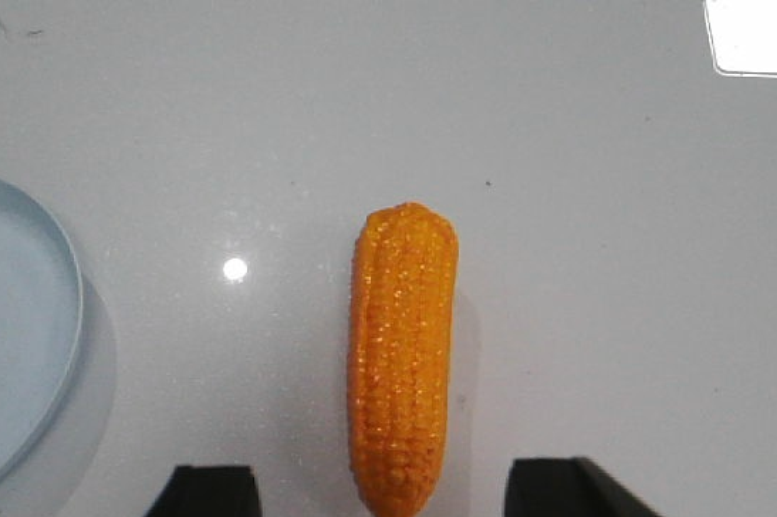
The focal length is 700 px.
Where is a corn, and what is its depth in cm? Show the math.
Pixel: (406, 247)
Opposite edges: (348, 363), (448, 370)
Size in pixels = sqrt((448 - 348)**2 + (370 - 363)**2) = 100 px
Real size ~ 3.9 cm
Depth = focal length * real size / size in pixels = 700 * 3.9 / 100 = 27.3 cm
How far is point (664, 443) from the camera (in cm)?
29.0
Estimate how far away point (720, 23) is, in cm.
39.5
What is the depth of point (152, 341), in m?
0.318
